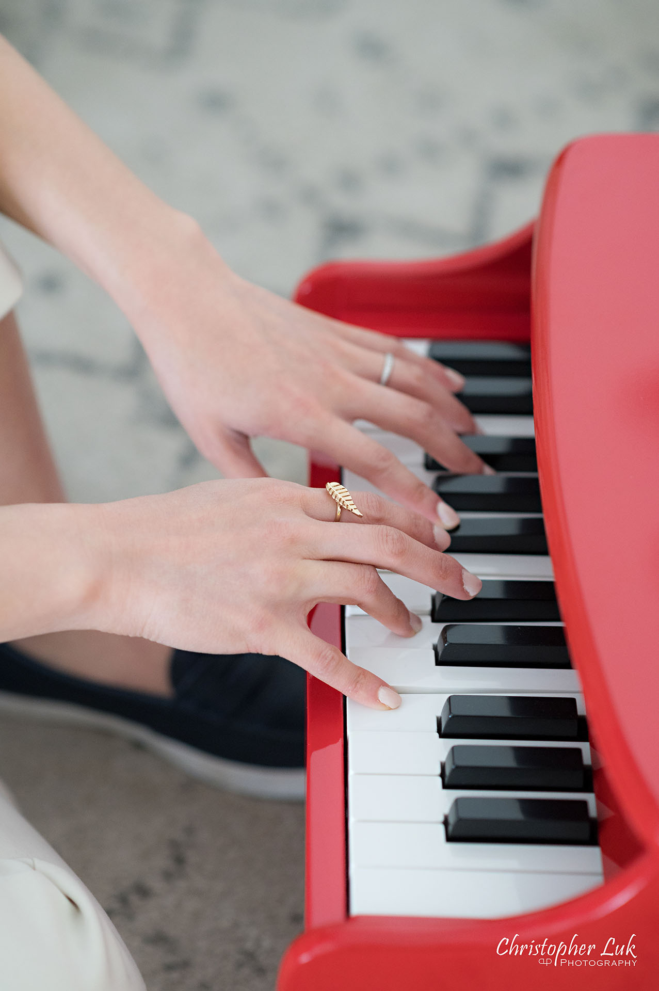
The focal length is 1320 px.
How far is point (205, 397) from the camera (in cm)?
66.5
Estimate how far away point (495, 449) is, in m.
0.692
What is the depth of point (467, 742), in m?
0.576
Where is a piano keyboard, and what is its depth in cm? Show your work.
Position in the image: (473, 693)
Edges: (462, 916), (489, 345)
Size in pixels = √((489 - 462)² + (916 - 345)²) = 572 px
Physical size ≈ 24.9 cm
Distance = focal length · physical size / size in pixels = 1320 · 24.9 / 572 = 57.5 cm
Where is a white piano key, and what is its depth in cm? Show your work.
Position in the image: (459, 891)
Edges: (350, 893), (599, 883)
Size in pixels = √((599 - 350)² + (893 - 883)²) = 249 px
Physical size ≈ 10.2 cm
Distance = focal length · physical size / size in pixels = 1320 · 10.2 / 249 = 54.1 cm
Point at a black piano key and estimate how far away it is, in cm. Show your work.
Position in the image: (519, 820)
Edges: (446, 820), (593, 822)
Size in pixels = √((593 - 446)² + (822 - 820)²) = 147 px
Physical size ≈ 6.1 cm
Distance = focal length · physical size / size in pixels = 1320 · 6.1 / 147 = 54.8 cm
